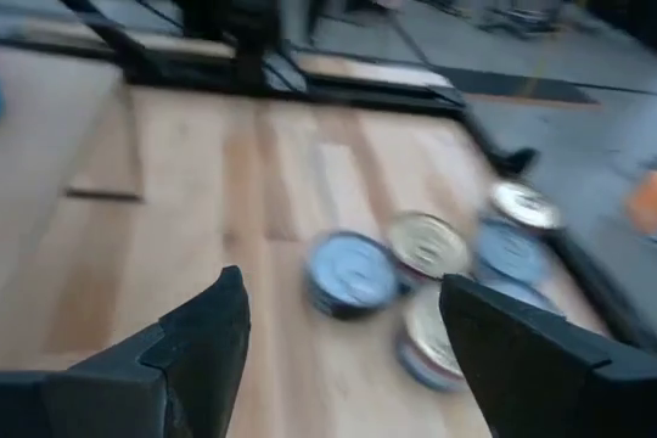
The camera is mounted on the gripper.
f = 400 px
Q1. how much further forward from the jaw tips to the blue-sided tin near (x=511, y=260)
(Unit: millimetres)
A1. Around 280 millimetres

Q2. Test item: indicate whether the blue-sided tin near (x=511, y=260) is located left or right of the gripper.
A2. Right

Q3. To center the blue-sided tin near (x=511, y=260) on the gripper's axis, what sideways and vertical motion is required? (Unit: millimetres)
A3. 197 millimetres right / 131 millimetres down

